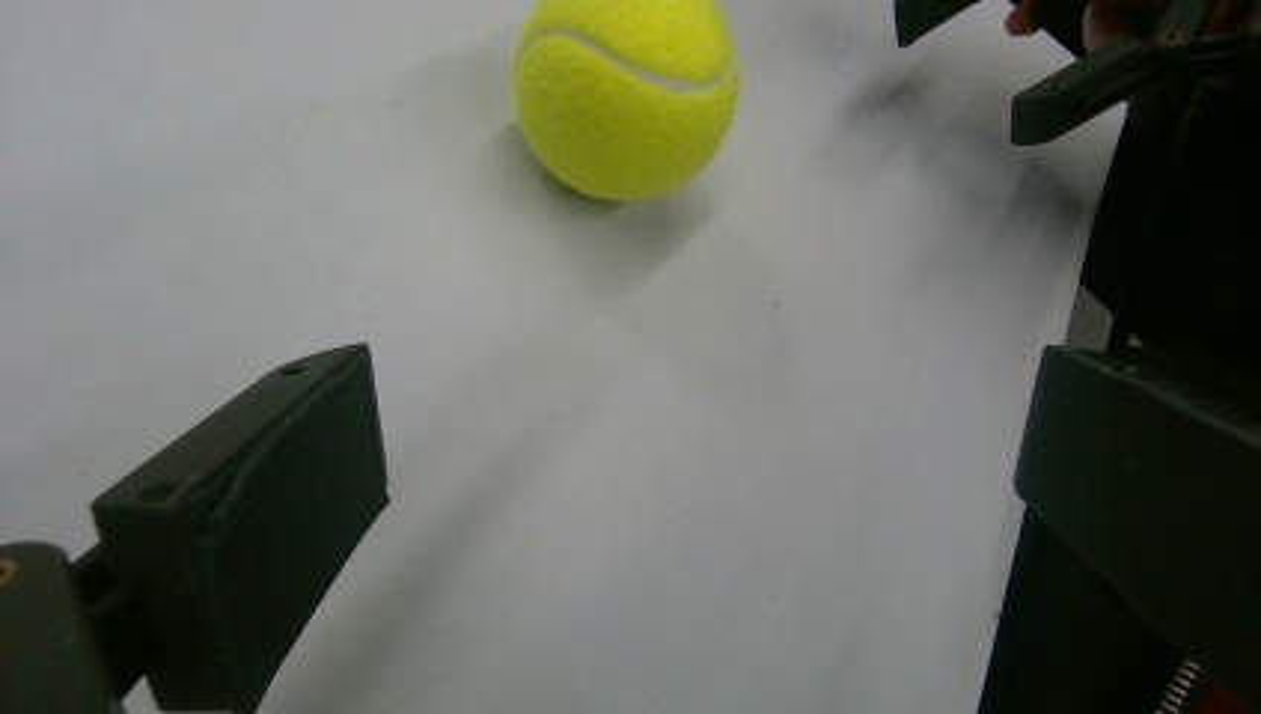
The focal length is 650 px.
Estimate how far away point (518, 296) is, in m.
0.187
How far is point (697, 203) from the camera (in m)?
0.232
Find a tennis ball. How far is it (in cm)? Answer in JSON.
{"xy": [629, 72], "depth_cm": 16.2}
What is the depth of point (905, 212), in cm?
27.8
